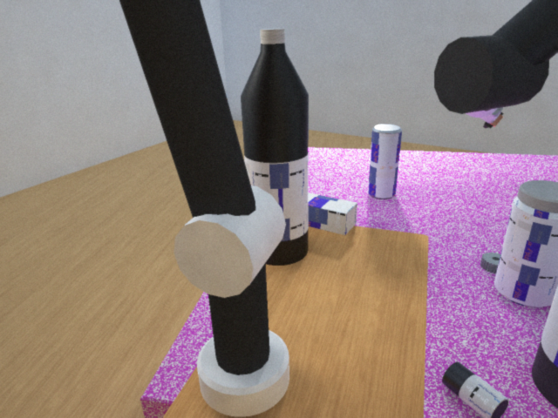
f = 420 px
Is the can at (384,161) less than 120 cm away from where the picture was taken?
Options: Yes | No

Yes

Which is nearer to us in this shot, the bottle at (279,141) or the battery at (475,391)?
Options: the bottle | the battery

the battery

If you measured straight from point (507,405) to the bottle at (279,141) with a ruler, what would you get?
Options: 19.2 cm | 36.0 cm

36.0 cm

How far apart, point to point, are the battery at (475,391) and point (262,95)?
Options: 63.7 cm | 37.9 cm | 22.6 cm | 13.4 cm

37.9 cm

